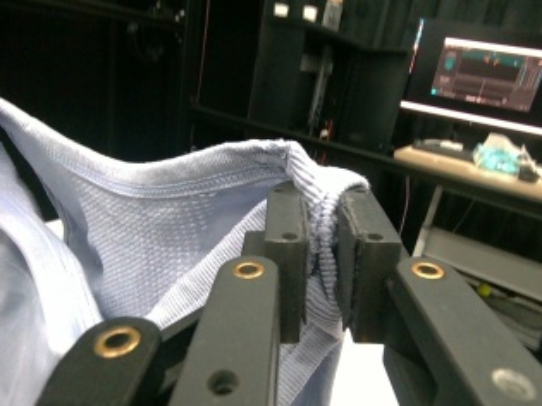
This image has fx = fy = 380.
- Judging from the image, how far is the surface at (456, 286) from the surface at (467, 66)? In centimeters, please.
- 160.7 centimeters
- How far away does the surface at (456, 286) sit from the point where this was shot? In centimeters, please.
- 6.4 centimeters
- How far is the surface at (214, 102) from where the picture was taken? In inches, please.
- 64.9 inches
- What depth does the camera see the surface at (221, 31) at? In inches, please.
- 60.2 inches
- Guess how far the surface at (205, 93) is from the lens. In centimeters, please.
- 161.8 centimeters
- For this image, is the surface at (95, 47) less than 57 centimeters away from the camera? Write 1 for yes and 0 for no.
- 0
